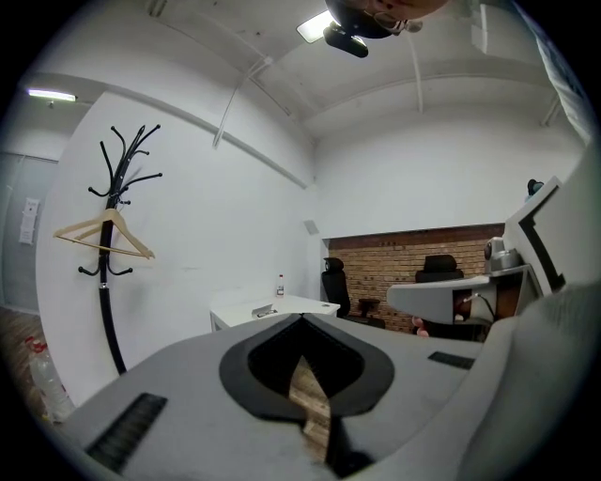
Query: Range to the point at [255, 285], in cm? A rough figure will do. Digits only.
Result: 119
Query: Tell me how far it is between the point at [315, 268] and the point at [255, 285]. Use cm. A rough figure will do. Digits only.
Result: 90
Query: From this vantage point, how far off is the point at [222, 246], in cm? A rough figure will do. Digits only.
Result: 99
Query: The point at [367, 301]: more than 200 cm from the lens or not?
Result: No.
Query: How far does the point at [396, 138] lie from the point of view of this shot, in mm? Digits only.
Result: 1475
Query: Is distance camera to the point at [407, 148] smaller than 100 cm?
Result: No.
